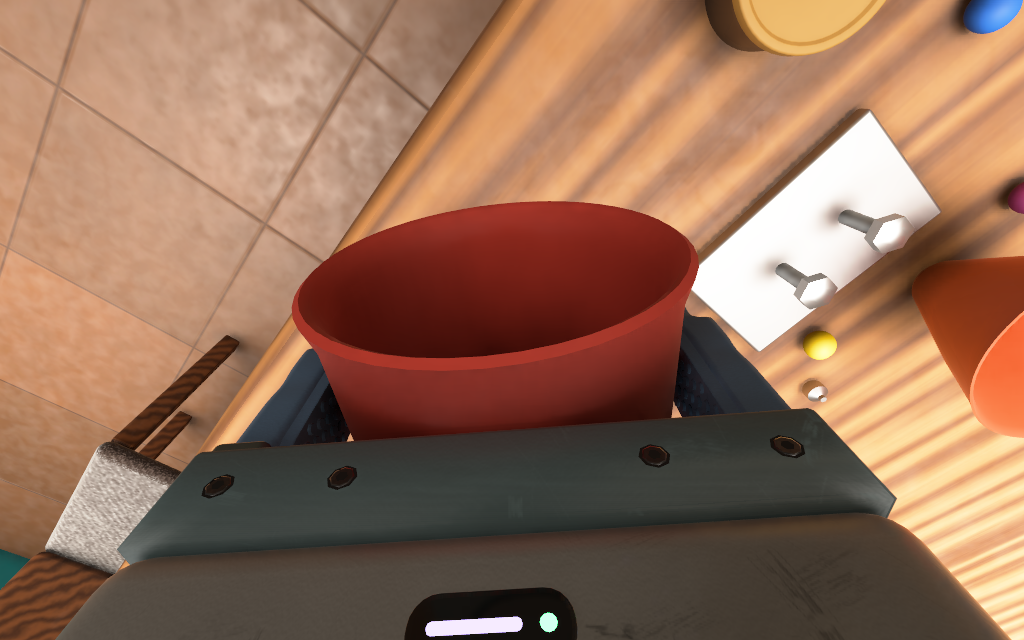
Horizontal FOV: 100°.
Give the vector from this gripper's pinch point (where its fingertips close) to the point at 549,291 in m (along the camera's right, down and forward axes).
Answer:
(0.015, -0.009, -0.002)

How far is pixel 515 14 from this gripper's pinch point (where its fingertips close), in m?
0.251

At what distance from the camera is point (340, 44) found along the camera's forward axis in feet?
3.154

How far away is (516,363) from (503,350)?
0.108 metres

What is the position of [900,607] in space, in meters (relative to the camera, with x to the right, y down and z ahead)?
(0.042, 0.031, 0.047)

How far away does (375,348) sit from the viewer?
13.8 centimetres

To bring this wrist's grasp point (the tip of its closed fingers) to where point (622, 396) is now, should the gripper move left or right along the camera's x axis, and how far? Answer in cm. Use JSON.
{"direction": "right", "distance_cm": 2.3}

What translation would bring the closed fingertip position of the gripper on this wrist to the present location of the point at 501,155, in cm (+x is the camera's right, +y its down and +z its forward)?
(-0.7, -12.8, 17.8)

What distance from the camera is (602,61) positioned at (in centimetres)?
31.3

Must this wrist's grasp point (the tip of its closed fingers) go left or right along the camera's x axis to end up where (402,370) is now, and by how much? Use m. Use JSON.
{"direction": "left", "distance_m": 0.017}

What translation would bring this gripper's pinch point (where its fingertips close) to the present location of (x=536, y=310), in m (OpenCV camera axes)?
(0.011, -0.002, 0.003)

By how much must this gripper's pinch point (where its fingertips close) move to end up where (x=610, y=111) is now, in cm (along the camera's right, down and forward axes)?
(7.6, -15.6, 16.5)

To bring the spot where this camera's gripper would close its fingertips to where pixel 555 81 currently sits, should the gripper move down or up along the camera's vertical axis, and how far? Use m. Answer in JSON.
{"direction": "up", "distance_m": 0.174}

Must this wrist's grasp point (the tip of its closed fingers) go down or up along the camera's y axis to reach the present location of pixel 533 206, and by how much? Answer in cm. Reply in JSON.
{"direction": "up", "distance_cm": 3.8}

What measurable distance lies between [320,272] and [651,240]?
0.090 meters

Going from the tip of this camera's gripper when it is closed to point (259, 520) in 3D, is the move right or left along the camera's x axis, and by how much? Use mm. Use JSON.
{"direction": "left", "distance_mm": 36}

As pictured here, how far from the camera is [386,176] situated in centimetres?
36.3

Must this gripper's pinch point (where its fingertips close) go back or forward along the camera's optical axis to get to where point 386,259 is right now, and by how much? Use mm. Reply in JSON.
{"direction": "back", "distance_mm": 25}

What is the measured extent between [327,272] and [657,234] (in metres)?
0.090

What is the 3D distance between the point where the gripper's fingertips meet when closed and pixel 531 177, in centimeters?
21.9
